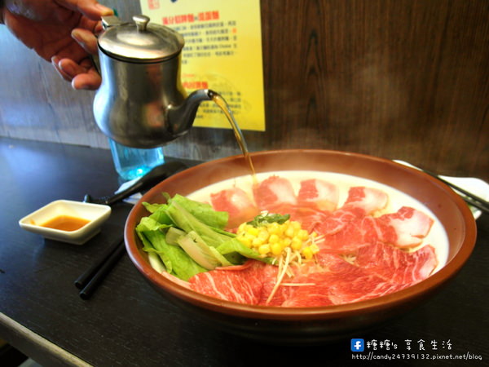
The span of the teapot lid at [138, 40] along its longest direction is 7.7 centimeters.
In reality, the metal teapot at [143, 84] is 12.4 centimeters wide.
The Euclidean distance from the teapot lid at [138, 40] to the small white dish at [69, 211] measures 19.7 centimeters.
